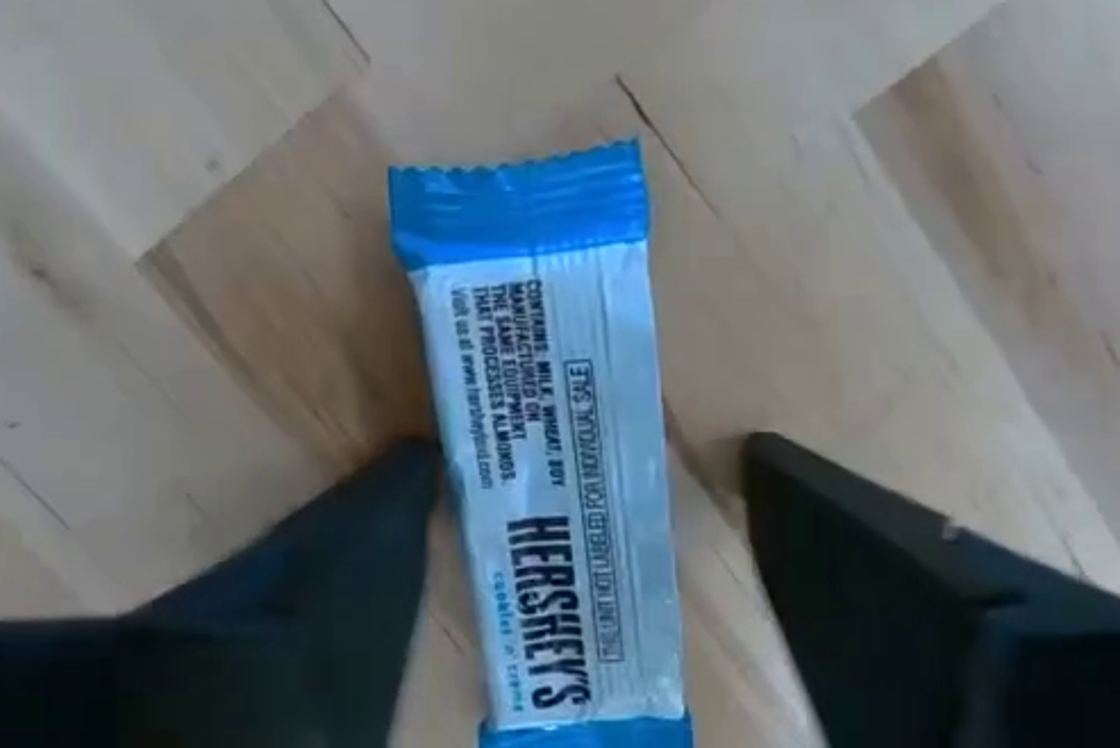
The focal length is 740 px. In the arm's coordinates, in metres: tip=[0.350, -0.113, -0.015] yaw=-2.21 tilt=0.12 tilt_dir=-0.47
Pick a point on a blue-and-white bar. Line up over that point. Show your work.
Blue-and-white bar: pixel (548, 510)
Spot straight below the gripper: (602, 466)
Error right in the image ≈ -0.008 m
Error up in the image ≈ 0.001 m
Image right, in the arm's axes = (cos(yaw), sin(yaw)) = (cos(-2.21), sin(-2.21)) = (-0.597, -0.803)
Image up, in the arm's axes = (-sin(yaw), cos(yaw)) = (0.803, -0.597)
Move = error right · image right + error up · image up = -0.008 · (-0.597, -0.803) + 0.001 · (0.803, -0.597) = (0.006, 0.006) m
Target = tip + move = (0.350, -0.113) + (0.006, 0.006) = (0.356, -0.107) m
Distance to move = √(0.006² + 0.006²) = 0.008 m
Lined up to begin with (within 0.02 m)? 0.008 < 0.02, so yes
